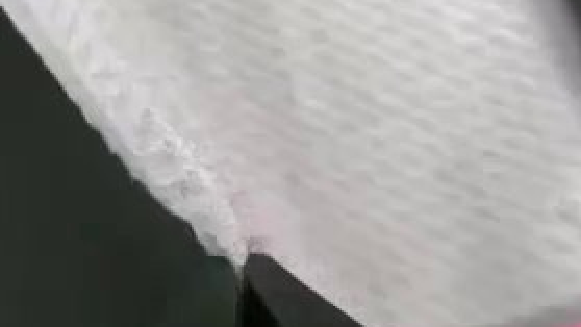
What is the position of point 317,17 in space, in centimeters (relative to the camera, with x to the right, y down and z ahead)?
(0.7, -4.5, 21.2)

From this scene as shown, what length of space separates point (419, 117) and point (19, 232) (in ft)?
0.432

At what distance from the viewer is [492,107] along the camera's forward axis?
206mm

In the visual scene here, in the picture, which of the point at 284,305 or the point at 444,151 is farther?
the point at 444,151

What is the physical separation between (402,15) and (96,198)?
4.36 inches

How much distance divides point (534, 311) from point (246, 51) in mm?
109

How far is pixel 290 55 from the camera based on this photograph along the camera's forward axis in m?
0.210

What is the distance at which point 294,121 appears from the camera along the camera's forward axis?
20.6 cm

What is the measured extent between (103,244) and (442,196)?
104mm

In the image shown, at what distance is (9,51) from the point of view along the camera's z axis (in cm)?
22.6

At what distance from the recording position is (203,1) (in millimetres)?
213

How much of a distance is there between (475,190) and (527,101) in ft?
0.097

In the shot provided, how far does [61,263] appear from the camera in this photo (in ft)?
0.690

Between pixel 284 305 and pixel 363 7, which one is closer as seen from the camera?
pixel 284 305

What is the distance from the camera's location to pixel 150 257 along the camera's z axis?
0.208 meters

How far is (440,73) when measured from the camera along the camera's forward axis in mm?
208

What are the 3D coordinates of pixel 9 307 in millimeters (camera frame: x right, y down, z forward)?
(-92, 47, 209)

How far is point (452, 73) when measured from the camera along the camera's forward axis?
20.8cm

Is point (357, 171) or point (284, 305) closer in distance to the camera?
point (284, 305)

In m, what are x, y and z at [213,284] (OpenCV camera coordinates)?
(-0.011, 0.016, 0.091)
